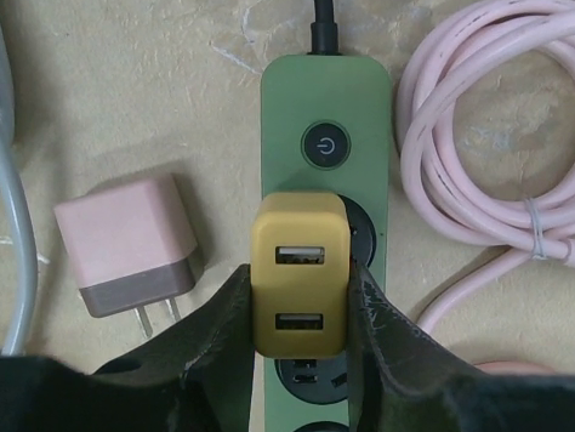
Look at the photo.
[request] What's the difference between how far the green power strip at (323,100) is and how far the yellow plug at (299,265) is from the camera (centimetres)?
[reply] 3.7
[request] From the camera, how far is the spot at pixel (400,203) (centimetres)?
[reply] 19.6
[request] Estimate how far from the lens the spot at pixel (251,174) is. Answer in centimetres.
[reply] 19.5
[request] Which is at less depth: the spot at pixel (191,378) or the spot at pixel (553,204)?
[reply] spot at pixel (191,378)
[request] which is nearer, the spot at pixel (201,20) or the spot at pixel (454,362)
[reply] spot at pixel (454,362)
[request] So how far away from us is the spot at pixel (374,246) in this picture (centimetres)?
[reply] 16.9
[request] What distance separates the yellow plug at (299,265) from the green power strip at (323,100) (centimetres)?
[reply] 6.5
